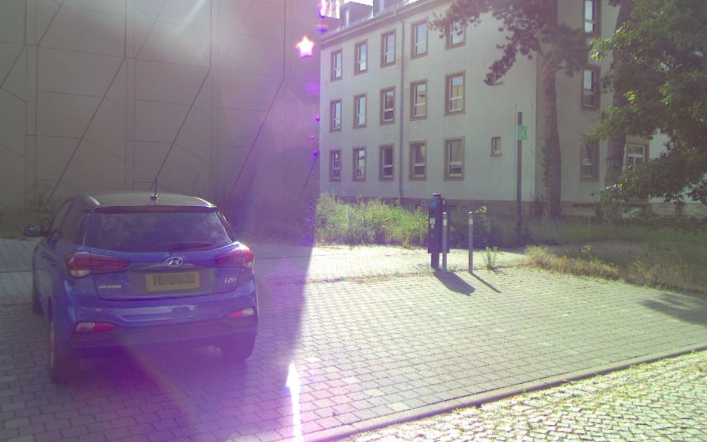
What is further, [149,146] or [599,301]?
[149,146]

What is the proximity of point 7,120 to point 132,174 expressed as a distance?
369cm

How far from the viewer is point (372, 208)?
16663mm

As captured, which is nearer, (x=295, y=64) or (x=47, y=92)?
(x=47, y=92)

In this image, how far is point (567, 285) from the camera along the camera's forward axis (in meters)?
9.81

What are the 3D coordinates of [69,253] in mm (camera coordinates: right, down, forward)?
(-2198, 239, 4413)

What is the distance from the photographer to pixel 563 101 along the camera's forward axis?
29150 mm

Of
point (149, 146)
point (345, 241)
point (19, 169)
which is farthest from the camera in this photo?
point (149, 146)

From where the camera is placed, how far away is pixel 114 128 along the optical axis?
17046 mm

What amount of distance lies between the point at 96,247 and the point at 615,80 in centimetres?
1278

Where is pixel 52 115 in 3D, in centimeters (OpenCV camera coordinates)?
(-861, -288, 1605)

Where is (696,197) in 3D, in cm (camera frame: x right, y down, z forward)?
(757, -52, 1355)

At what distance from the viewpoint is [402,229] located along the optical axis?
1553 cm

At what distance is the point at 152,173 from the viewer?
702 inches

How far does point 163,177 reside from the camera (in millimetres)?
18073

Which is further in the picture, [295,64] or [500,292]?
[295,64]

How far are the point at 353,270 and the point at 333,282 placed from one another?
1.08 m

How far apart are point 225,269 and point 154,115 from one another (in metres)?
14.3

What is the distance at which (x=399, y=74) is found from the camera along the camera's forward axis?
1396 inches

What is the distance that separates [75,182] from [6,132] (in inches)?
87.3

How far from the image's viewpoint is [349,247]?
13262mm

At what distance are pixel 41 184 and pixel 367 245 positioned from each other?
9.52 metres

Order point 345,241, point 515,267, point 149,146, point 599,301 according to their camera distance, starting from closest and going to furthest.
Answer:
point 599,301 → point 515,267 → point 345,241 → point 149,146
